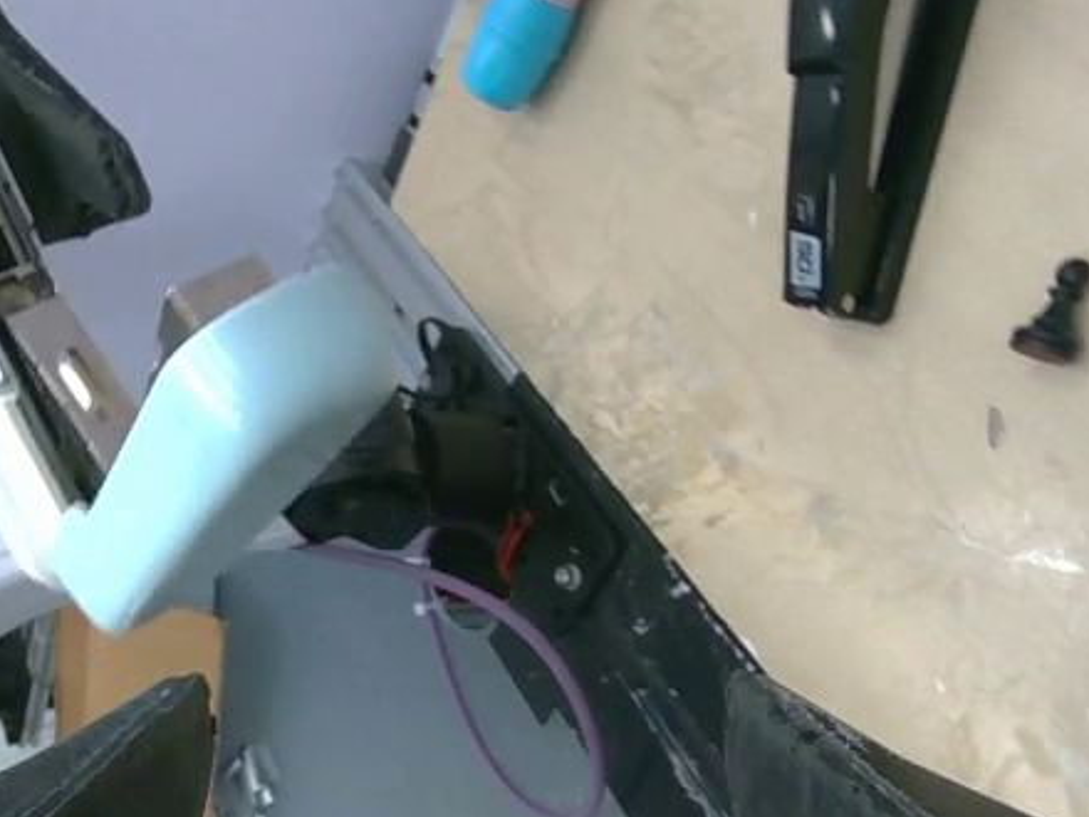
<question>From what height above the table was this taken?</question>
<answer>approx. 0.367 m</answer>
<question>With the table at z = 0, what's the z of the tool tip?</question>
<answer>approx. 0.284 m</answer>
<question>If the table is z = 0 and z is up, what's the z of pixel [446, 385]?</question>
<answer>approx. 0.018 m</answer>
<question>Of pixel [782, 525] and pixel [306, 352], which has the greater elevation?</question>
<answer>pixel [306, 352]</answer>
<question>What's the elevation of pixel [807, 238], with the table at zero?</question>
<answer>approx. 0.040 m</answer>
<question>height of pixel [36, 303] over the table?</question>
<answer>approx. 0.323 m</answer>
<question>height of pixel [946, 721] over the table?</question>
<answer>approx. 0.000 m</answer>
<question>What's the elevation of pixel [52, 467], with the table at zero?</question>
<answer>approx. 0.319 m</answer>
